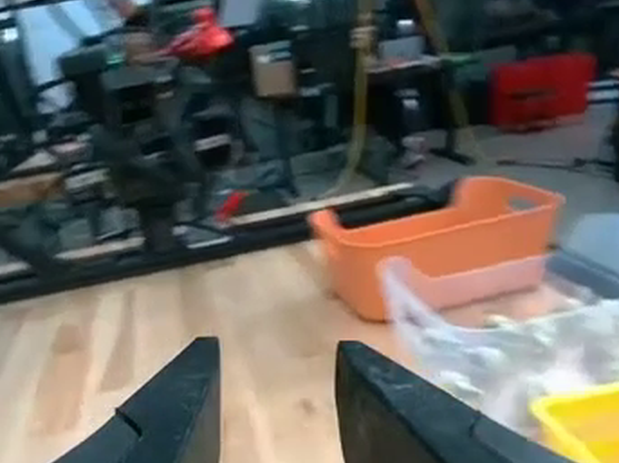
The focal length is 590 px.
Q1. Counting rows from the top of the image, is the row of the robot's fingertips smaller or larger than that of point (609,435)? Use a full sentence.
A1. The row number is smaller for the robot's fingertips.

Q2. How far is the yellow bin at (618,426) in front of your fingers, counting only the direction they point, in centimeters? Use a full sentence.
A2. The forward offset of the yellow bin at (618,426) from the gripper's fingertips along the gripper's pointing direction is 15.0 centimeters.

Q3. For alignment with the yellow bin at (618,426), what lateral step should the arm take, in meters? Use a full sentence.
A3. Centering the tool tip on the yellow bin at (618,426) calls for a sideways translation of 0.181 meters to the right.

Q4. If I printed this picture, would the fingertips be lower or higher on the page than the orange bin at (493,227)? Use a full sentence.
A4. In the picture, the fingertips appear lower than the orange bin at (493,227).

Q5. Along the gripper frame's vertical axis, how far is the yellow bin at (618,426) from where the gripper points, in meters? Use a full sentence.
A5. The up/down offset of the yellow bin at (618,426) from the tool axis, in the gripper frame, is 0.118 meters down.

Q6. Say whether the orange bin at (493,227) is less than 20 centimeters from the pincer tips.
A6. no

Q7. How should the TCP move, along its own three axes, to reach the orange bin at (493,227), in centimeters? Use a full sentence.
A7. In the end effector's own frame, reaching the orange bin at (493,227) takes a move of 20.4 centimeters to the right, 8.0 centimeters down and 37.6 centimeters forward.

